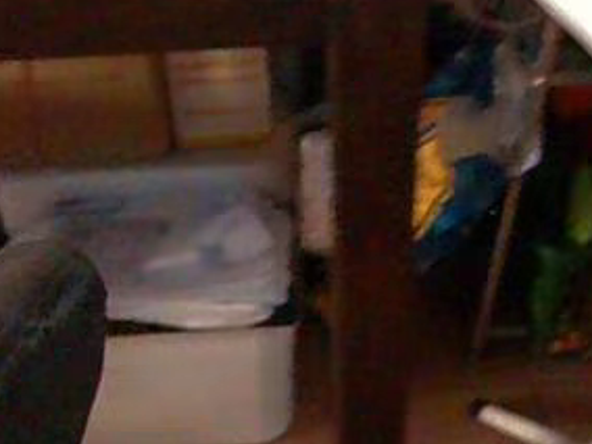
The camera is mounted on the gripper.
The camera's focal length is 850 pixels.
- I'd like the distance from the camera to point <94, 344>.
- around 0.096 m
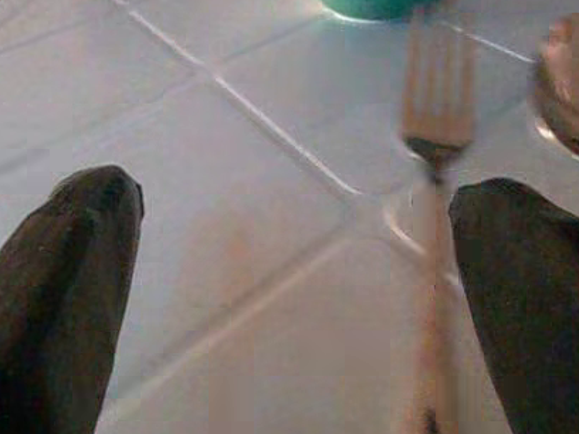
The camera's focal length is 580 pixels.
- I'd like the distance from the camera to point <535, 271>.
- around 0.078 m
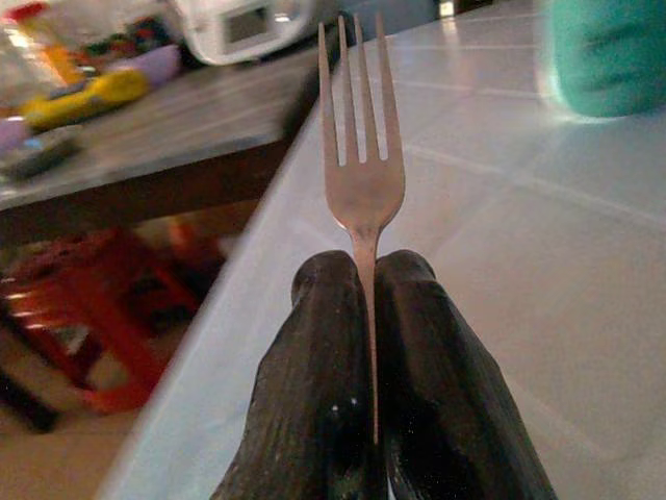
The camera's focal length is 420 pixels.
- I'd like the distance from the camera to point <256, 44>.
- around 0.795 m
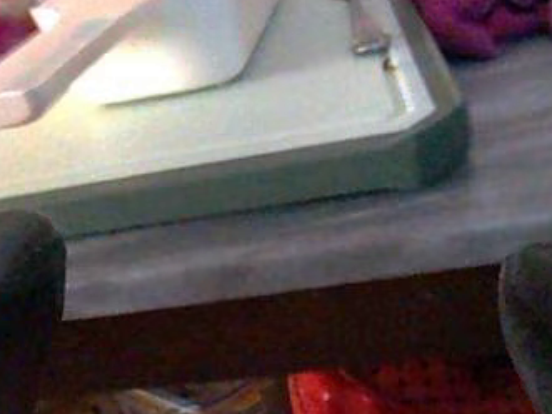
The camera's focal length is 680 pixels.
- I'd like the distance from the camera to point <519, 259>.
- around 0.099 m
